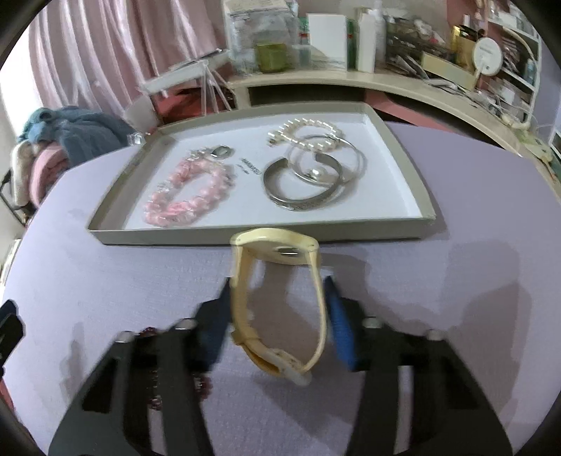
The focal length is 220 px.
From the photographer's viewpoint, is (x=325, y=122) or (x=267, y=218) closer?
(x=267, y=218)

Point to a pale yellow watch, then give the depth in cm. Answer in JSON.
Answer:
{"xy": [277, 246], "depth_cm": 11.4}

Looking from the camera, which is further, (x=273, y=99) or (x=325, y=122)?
(x=273, y=99)

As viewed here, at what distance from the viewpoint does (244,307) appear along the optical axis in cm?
11.2

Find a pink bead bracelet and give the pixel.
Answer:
(186, 200)

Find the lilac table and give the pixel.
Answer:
(472, 246)

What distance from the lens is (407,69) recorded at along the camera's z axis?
481mm

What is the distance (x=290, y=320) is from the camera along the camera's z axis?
4.68 inches

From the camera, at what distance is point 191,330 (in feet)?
0.238

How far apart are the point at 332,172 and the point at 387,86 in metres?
0.441

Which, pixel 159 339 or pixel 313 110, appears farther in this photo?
pixel 313 110

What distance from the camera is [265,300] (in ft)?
0.419

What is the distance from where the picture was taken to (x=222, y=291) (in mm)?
103

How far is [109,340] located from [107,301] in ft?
0.117

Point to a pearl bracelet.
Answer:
(308, 130)

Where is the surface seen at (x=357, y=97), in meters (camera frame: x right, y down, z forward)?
(0.232, -0.390, 0.532)

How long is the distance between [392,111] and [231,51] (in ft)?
1.565

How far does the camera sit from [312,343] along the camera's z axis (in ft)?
0.358

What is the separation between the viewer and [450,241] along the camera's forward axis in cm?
13.3

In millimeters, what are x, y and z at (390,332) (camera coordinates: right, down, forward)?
(44, 41, 71)

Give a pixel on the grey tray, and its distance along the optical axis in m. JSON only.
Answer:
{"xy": [187, 236], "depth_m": 0.144}

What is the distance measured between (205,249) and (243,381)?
0.097m
